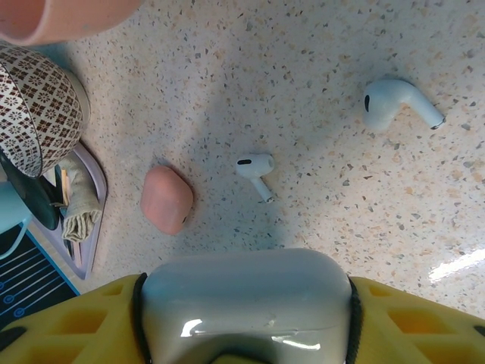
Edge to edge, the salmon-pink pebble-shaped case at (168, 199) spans 0.05 m.
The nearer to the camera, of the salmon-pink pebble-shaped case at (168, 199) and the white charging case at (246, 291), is the white charging case.
